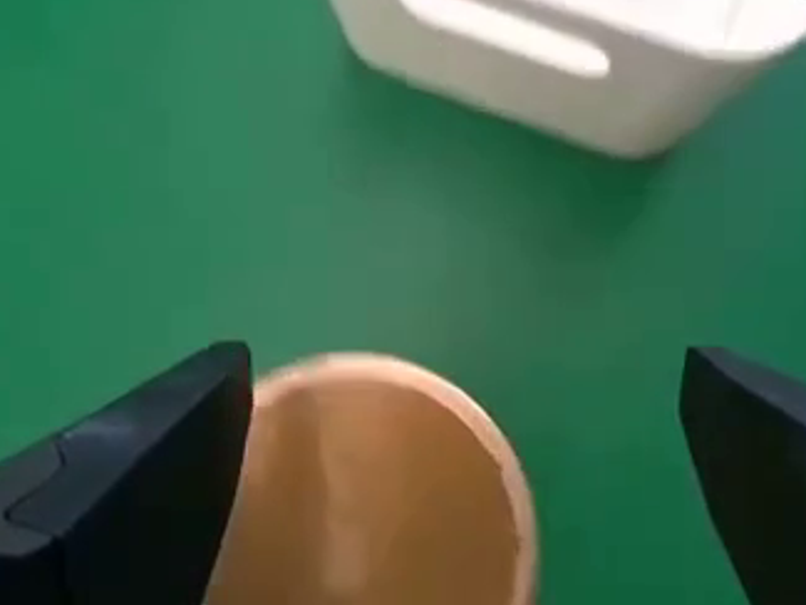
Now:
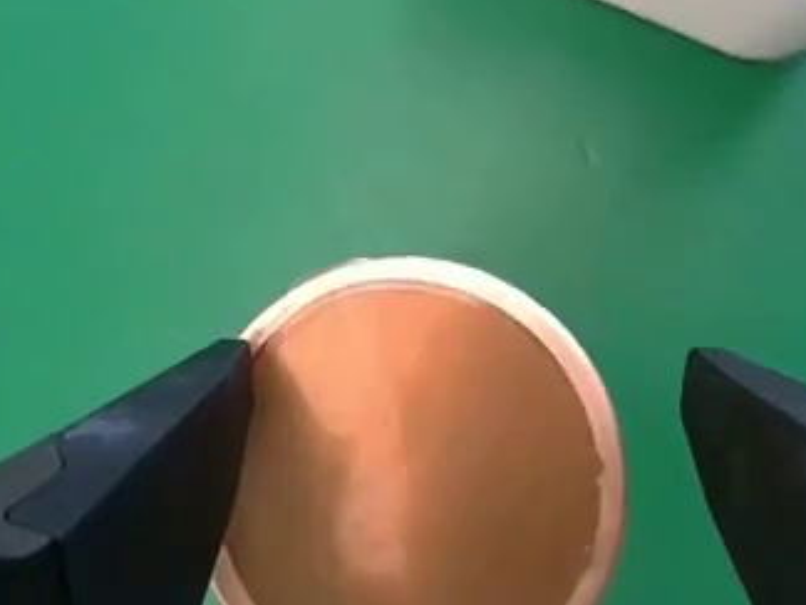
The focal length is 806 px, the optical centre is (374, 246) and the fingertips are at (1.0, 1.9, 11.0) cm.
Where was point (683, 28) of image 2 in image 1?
[568, 135]
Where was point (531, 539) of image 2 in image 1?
[462, 594]
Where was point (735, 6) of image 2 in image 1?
[602, 116]
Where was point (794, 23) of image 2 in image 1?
[653, 128]
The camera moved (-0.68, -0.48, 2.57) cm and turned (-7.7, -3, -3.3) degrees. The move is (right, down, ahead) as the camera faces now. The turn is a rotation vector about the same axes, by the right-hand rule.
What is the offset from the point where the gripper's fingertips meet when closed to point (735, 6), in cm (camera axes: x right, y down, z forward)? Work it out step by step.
Same point in image 1: (602, 116)
Lens distortion: small
With the camera's turn undone = (602, 116) rotated by (7.7, 3, 3.3) degrees = (667, 14)
Disparity in x = 667 - 735 = -68 px
Pixels from centre = 667 - 374 = 293 px
Depth = (focal length × move right - pixels from centre × move ahead) / disparity = (806 × (-0.68) - 293 × 2.57) / (-68) = (-548.08 - 753.01) / (-68) = -1301.09 / (-68) = 19.1 cm
Right of the camera = (x - centre x) × depth / focal length = (735 - 374) × 19.1 / 806 = 8.6 cm
Down from the camera = (y - centre y) × depth / focal length = (6 - 246) × 19.1 / 806 = -5.7 cm
From the fingertips = (right, down, depth) - fingertips = (8.6, -5.7, 19.1) - (1.0, 1.9, 11.0) = (7.6, -7.6, 8.1) cm
Between the fingers? no
